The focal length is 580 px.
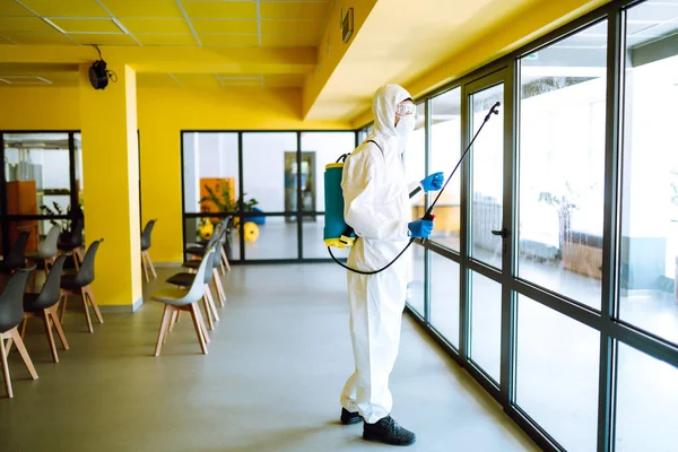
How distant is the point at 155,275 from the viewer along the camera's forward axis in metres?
8.15

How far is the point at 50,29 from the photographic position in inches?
207

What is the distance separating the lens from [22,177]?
870 centimetres

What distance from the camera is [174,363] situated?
14.3 ft

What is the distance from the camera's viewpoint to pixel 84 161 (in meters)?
5.87

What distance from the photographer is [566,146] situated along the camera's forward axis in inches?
112

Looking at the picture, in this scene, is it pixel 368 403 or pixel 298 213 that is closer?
pixel 368 403

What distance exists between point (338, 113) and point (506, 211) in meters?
4.94

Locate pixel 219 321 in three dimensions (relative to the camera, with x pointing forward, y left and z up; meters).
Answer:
(5.57, 1.14, -0.91)

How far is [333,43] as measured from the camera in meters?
4.71

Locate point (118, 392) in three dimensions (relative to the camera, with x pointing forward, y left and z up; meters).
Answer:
(3.78, 1.43, -1.08)

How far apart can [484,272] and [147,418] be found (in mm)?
2252

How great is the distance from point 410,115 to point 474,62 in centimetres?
86

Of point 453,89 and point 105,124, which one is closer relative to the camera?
point 453,89

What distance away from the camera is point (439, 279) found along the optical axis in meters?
5.86

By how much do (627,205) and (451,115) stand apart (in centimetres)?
253

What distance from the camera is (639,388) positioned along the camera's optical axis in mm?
2342

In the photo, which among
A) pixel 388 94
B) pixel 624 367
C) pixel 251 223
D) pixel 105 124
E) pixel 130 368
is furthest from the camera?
pixel 251 223

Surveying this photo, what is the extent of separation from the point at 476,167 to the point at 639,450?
2192 millimetres

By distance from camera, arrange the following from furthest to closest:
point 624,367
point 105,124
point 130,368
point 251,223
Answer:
1. point 251,223
2. point 105,124
3. point 130,368
4. point 624,367

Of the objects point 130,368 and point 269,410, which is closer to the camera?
point 269,410

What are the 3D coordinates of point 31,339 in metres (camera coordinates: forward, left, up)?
(4.99, 2.63, -0.97)

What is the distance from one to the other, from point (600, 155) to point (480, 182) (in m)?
1.53
